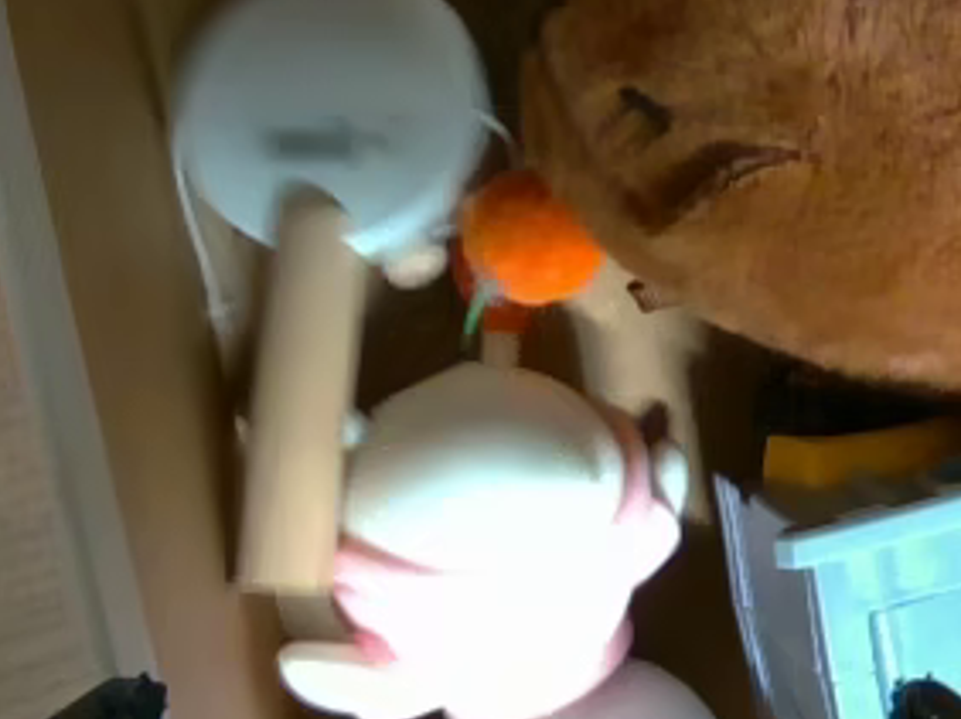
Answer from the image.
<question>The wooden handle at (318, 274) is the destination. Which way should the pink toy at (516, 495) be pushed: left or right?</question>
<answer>left</answer>
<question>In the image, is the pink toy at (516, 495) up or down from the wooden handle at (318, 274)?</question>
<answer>down</answer>
